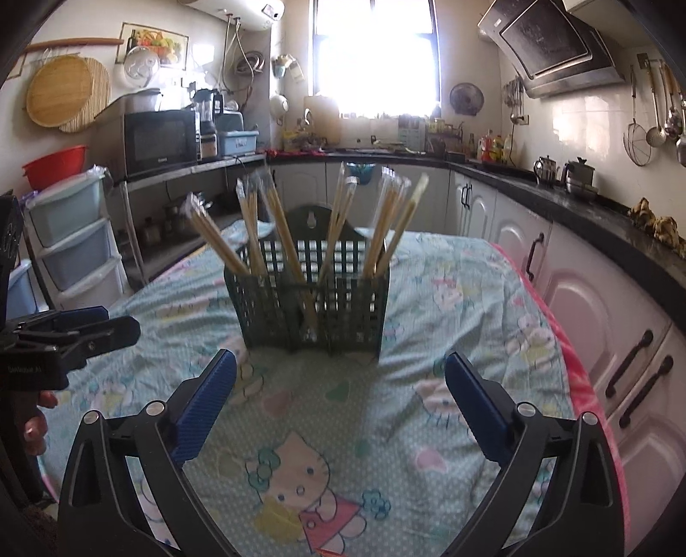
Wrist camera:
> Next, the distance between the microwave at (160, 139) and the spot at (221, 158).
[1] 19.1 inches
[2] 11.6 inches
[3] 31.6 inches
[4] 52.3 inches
1
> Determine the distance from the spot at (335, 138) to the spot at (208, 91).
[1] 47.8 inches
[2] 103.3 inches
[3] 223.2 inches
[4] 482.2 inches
1
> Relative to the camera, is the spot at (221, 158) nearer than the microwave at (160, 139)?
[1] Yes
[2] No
2
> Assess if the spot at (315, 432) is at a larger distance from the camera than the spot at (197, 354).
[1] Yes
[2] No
2
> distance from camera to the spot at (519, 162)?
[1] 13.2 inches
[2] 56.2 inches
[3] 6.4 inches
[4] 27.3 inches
2
